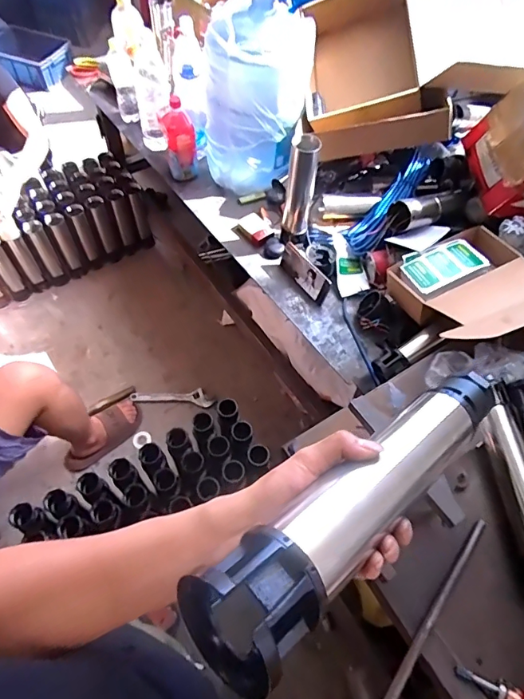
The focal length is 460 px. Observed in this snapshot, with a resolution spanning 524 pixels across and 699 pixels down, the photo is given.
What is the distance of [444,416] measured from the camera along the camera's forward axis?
43.3 cm

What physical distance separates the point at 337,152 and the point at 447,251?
36.8 centimetres

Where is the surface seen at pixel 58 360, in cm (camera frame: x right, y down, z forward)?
(-75.4, 3.8, 174.4)

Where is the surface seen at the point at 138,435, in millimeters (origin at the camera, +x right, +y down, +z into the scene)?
(-414, 286, 1573)

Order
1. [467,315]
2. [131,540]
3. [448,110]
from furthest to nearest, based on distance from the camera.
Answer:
1. [448,110]
2. [467,315]
3. [131,540]

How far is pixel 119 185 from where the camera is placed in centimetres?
177.4

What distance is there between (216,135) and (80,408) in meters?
0.838

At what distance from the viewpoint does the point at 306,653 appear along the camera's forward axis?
1.298 metres

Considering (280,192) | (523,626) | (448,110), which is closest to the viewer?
(523,626)

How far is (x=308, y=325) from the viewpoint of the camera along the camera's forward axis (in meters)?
1.091

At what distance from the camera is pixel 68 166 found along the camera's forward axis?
1.849 metres

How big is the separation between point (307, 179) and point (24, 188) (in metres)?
1.161

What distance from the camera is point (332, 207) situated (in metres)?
1.195

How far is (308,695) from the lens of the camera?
1.272 meters

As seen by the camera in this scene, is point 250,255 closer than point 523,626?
No

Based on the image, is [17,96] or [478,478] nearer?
[478,478]

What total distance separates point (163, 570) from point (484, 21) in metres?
1.502

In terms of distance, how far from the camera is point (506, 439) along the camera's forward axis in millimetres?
773

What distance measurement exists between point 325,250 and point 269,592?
0.965 metres

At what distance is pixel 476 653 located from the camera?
0.672m

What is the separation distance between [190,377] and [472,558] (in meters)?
1.148

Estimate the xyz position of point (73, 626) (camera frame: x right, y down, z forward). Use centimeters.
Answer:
(-13.3, 19.5, 33.4)

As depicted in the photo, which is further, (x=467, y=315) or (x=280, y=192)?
(x=280, y=192)
